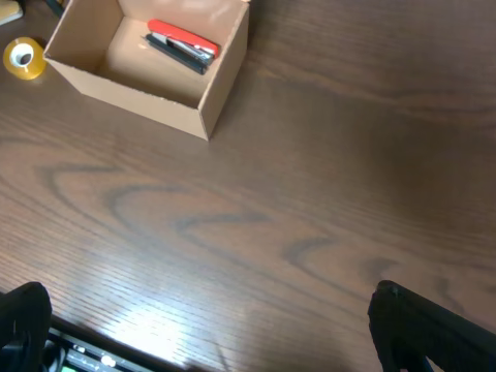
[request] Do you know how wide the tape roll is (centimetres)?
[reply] Around 5.8 cm.
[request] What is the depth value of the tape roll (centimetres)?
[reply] Around 47.5 cm.
